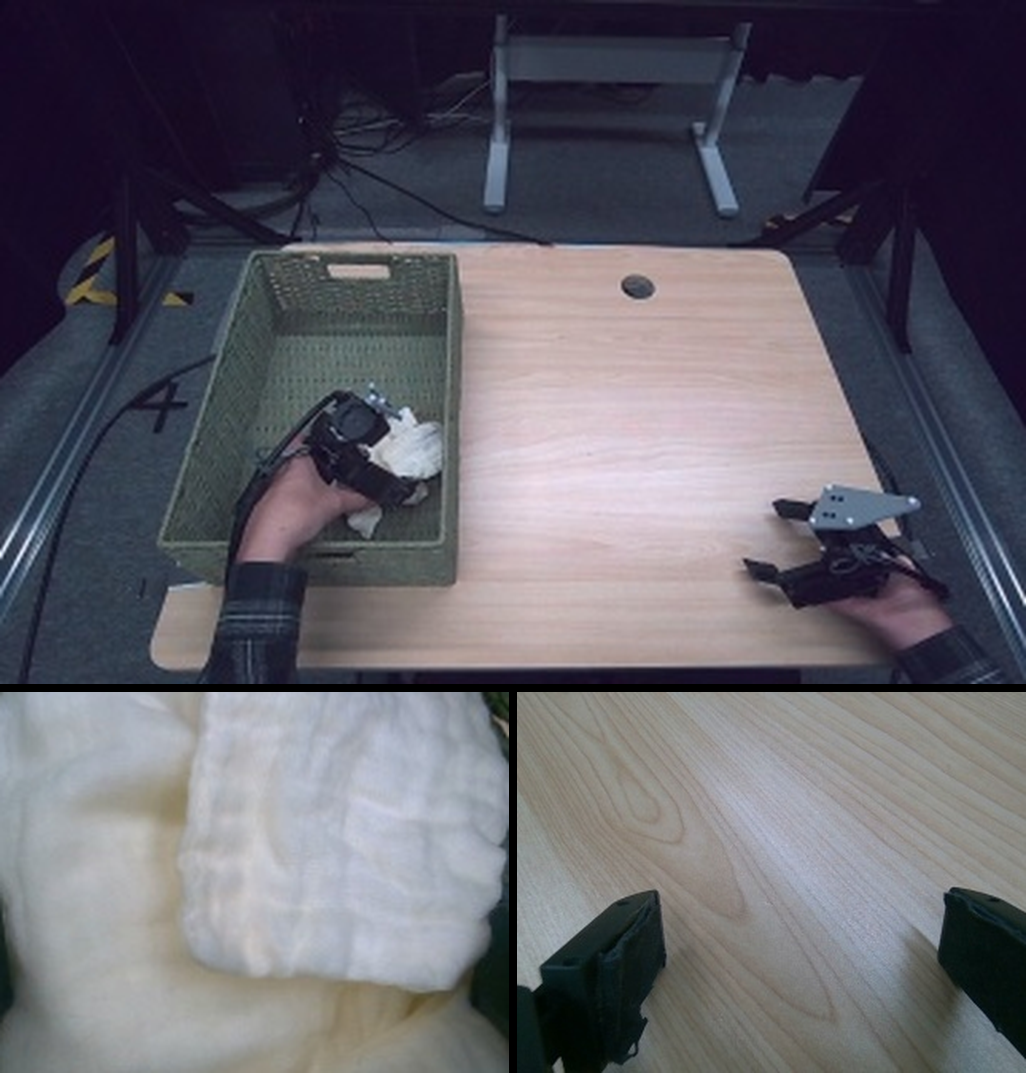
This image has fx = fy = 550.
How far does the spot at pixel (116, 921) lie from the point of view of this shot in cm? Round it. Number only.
8
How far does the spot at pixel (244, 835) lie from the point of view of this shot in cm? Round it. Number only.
8
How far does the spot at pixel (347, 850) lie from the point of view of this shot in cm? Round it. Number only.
8
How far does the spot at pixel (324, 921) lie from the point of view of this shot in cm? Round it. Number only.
8
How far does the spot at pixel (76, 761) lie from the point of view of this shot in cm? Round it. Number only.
9
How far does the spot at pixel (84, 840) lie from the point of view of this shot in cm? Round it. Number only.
8
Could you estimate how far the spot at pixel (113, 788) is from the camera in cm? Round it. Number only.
8
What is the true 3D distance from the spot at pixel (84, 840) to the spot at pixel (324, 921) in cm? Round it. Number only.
4
